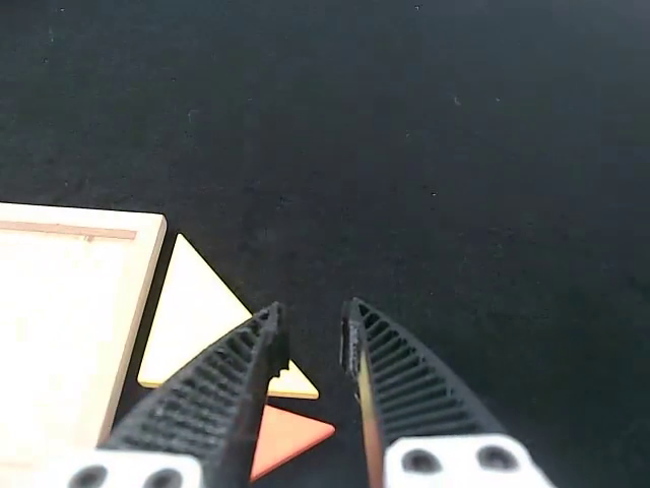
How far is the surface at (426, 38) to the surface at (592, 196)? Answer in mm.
~145 millimetres.
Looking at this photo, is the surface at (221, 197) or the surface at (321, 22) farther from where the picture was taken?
The surface at (321, 22).
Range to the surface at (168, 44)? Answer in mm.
~288 millimetres.
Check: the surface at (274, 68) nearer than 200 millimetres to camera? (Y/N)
N.
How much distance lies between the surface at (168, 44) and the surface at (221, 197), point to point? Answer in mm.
~127 millimetres.
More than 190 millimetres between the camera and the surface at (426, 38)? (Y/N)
Y.
